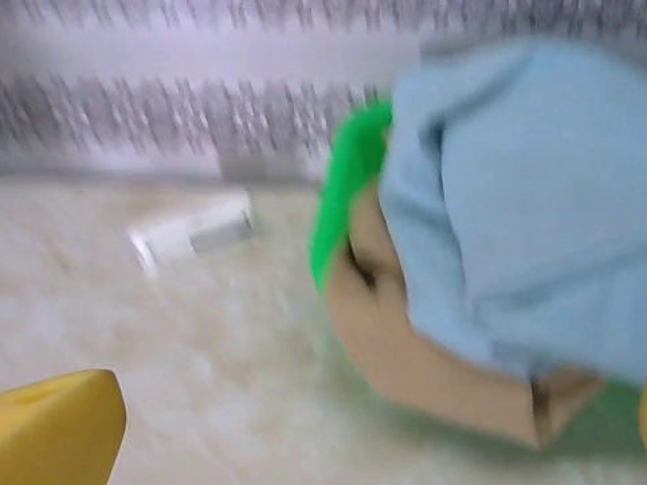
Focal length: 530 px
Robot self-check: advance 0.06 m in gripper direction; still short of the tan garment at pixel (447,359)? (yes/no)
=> Yes
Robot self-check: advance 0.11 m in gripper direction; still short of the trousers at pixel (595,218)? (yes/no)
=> Yes
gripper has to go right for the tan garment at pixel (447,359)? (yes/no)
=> Yes
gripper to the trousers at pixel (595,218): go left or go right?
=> Right
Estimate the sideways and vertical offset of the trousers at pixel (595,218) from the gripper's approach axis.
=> Right: 0.114 m / down: 0.059 m
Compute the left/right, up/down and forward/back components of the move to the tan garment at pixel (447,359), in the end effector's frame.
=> Right: 0.034 m / down: 0.117 m / forward: 0.135 m
